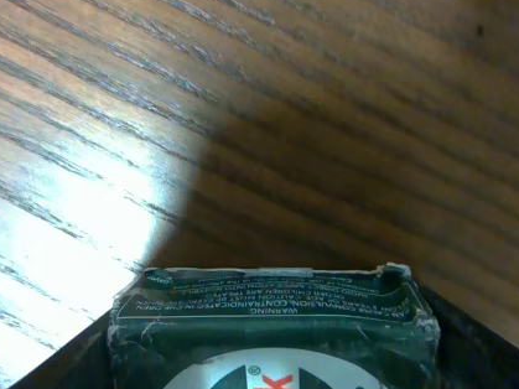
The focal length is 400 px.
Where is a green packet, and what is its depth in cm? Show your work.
Position in the image: (292, 338)
Edges: (108, 336), (439, 336)
Span in the image = 439 - 108 = 331 px
True span ~ 6.1 cm
Distance from the camera = focal length * true span / span in the image = 400 * 6.1 / 331 = 7.4 cm
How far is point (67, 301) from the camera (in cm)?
9.9
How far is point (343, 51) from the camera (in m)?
0.081
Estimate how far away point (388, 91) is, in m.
0.083
